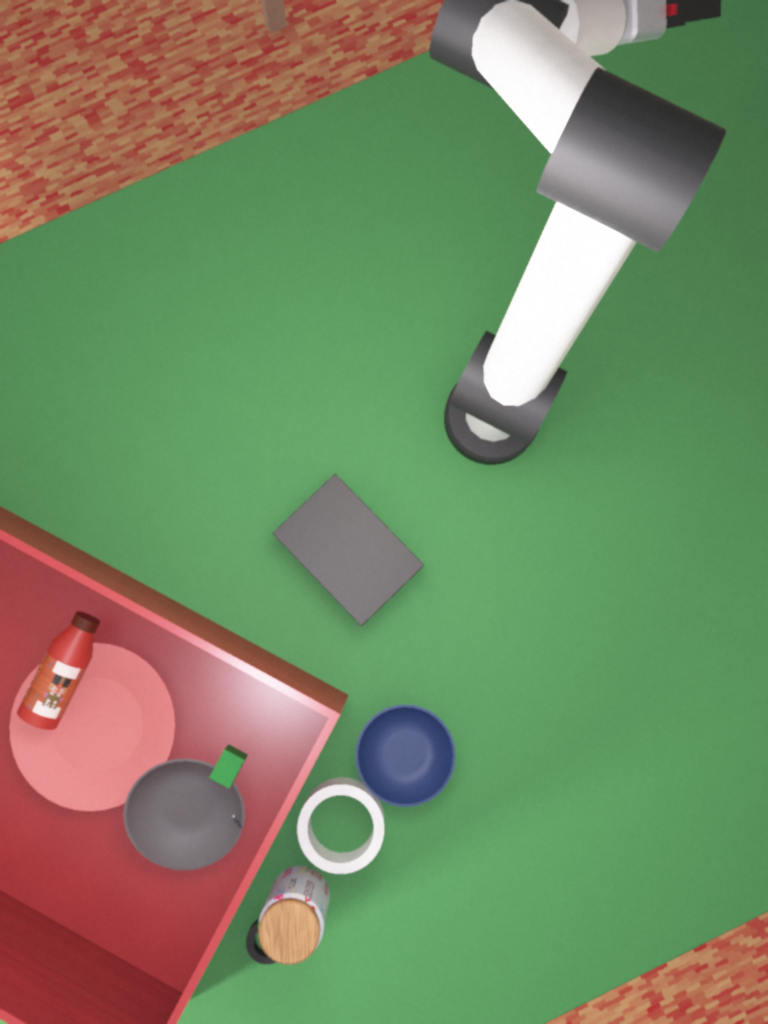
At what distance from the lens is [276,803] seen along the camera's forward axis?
1.130 m

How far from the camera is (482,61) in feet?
2.683

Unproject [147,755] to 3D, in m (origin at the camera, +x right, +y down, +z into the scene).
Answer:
(-0.280, 0.288, 1.125)

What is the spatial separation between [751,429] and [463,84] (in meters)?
0.573

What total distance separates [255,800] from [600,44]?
2.941ft

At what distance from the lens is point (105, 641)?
1150 mm

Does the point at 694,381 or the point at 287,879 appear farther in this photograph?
the point at 694,381

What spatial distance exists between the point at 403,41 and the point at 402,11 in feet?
0.228

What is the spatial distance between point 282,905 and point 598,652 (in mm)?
465

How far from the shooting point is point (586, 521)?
3.830ft

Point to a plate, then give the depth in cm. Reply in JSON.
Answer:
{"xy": [98, 733], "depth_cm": 113.5}

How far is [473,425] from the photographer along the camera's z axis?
1.113 meters

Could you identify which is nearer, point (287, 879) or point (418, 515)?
point (287, 879)

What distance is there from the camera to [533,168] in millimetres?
1215

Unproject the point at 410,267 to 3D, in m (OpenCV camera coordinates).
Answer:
(0.033, -0.309, 1.201)

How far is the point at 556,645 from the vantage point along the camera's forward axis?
1.152 m

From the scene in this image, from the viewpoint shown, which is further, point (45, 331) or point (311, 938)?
point (45, 331)

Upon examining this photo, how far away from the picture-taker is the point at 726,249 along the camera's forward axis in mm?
1203
